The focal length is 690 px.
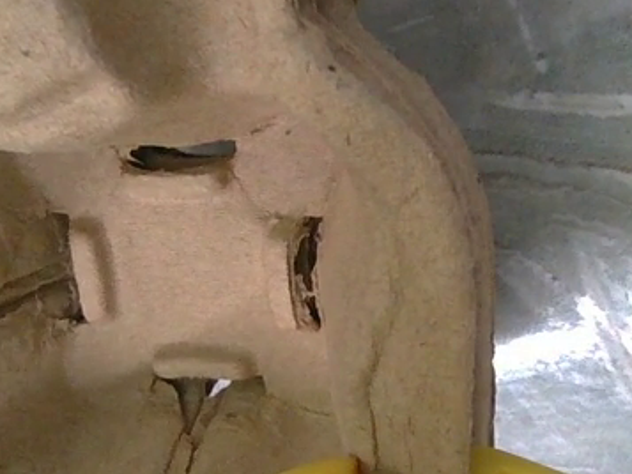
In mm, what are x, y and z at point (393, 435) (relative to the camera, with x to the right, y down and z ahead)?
(9, 24, 82)

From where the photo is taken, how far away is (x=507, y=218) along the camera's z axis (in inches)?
4.82

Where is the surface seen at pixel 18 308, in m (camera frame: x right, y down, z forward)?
(-0.051, 0.012, 0.127)

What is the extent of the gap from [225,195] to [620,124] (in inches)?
2.59

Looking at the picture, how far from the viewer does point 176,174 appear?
118 millimetres

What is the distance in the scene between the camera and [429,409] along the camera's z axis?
0.256 ft

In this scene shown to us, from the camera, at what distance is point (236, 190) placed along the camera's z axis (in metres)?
0.117

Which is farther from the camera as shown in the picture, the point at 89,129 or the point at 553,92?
the point at 553,92

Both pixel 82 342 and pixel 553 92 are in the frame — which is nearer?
pixel 553 92

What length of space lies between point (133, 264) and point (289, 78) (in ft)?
0.225

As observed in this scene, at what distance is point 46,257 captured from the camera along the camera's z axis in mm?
129

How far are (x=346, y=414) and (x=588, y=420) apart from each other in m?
0.067

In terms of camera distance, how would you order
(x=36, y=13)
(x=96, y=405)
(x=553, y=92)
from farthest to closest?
(x=96, y=405) → (x=553, y=92) → (x=36, y=13)

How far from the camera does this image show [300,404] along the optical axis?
13.2 centimetres

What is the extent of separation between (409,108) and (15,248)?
82 millimetres

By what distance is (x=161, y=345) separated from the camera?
0.135 metres

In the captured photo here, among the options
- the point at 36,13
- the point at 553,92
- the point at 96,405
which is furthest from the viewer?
the point at 96,405

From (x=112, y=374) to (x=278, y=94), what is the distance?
0.272 feet

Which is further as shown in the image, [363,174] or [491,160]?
[491,160]

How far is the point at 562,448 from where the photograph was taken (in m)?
0.136

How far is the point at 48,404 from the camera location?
0.131m

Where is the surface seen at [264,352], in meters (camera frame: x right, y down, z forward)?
(-0.009, 0.021, 0.130)
